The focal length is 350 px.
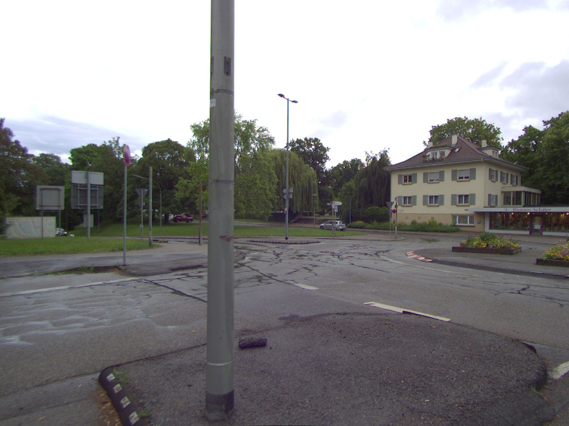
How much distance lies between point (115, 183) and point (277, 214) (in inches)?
1266

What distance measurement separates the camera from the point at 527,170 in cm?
5704

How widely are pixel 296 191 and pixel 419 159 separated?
24529mm

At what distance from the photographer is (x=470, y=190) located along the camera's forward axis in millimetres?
45333

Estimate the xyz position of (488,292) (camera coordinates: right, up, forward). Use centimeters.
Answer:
(415, -156, 710)

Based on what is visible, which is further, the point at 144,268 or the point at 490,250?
the point at 490,250

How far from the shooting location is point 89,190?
83.9 feet

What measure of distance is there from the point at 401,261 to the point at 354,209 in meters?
46.3

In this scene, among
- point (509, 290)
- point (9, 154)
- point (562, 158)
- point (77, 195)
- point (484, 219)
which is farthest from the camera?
point (9, 154)

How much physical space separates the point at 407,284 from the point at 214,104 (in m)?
6.97

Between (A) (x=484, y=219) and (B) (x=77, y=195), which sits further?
(A) (x=484, y=219)

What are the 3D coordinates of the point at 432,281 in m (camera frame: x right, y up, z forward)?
(3.58, -1.59, 8.44)

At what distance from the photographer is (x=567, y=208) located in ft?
120

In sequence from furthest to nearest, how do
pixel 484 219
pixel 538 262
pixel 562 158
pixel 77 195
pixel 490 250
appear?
pixel 562 158 → pixel 484 219 → pixel 77 195 → pixel 490 250 → pixel 538 262

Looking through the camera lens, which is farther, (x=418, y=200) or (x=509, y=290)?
(x=418, y=200)

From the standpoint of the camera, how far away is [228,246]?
232 cm

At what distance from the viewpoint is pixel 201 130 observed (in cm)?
226

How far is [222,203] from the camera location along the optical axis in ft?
7.59

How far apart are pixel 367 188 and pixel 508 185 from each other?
65.5 feet

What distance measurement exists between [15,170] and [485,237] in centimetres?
6603

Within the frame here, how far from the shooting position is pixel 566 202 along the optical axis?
42.7 meters

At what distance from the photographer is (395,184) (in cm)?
5374

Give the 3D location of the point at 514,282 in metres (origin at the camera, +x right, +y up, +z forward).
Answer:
(5.67, -1.64, 8.59)
